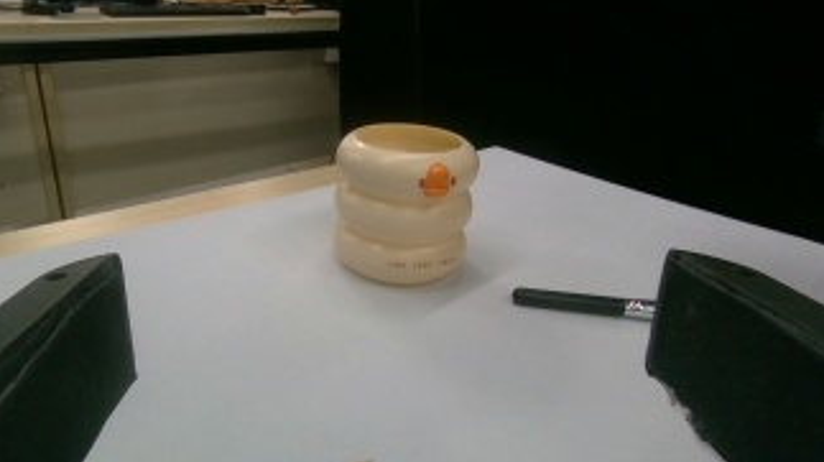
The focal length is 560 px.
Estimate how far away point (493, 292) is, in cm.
40.4
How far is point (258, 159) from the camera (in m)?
1.878
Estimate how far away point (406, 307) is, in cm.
38.1
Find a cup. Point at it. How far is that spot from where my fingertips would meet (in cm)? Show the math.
Where the fingertips would meet: at (381, 275), depth ≈ 11.4 cm
Cup: at (406, 164), depth ≈ 36.5 cm
Forward = object depth - fingertip depth = 36.5 - 11.4 = 25.1 cm
Right of the fingertips ≈ 3.8 cm
Down from the fingertips ≈ -5.6 cm
Straight-line distance = √(forward² + right² + down²) = √(25.1² + 3.8² + (-5.6)²) = 26.0 cm
